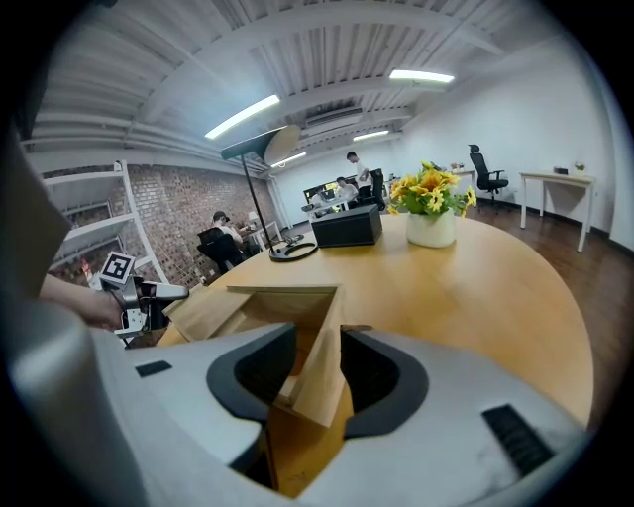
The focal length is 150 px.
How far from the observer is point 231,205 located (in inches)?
113.29

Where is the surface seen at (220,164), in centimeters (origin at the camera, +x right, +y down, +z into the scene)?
(-213.7, -187.5, 263.4)

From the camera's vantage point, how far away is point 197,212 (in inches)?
80.22

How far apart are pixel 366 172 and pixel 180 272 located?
3717mm

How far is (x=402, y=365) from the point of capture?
0.05 meters

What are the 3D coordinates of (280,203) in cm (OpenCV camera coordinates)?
(-130.8, -163.8, 490.4)

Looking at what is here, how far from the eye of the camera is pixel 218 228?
156.7cm

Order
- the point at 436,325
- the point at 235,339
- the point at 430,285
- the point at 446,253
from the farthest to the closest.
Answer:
the point at 446,253 > the point at 430,285 > the point at 436,325 > the point at 235,339

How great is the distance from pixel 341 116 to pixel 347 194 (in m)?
2.09

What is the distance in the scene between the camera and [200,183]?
85.01 inches

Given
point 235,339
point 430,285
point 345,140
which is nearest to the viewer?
point 235,339

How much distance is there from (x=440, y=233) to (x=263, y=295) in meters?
0.39

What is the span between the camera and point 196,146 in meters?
1.80

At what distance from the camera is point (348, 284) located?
11.98 inches

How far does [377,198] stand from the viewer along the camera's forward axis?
295.6 centimetres

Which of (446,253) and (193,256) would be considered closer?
(446,253)

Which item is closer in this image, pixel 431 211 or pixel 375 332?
pixel 375 332

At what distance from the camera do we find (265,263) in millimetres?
587

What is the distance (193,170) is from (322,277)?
3.17m

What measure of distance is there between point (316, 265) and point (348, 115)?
13.750 ft

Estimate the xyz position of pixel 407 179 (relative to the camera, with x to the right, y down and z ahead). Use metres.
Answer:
(0.205, -0.166, 0.299)

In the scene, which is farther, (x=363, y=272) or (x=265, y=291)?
(x=363, y=272)

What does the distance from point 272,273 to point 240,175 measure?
401.5cm
